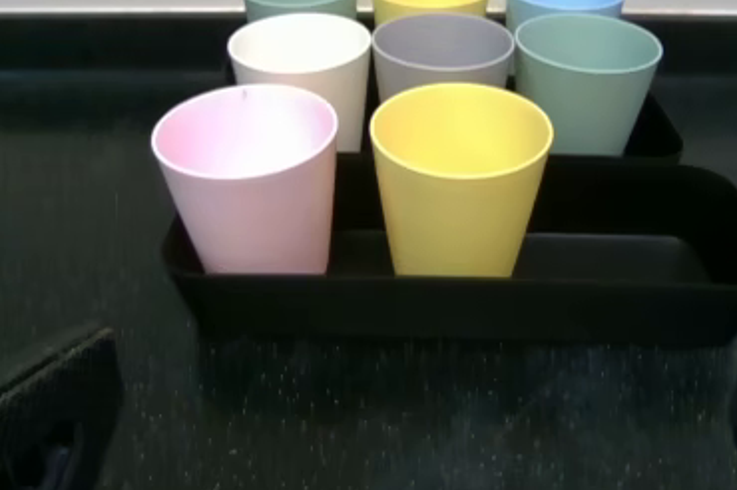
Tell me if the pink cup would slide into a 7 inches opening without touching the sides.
yes

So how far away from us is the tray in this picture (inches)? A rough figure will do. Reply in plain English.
I'd say 11 inches.

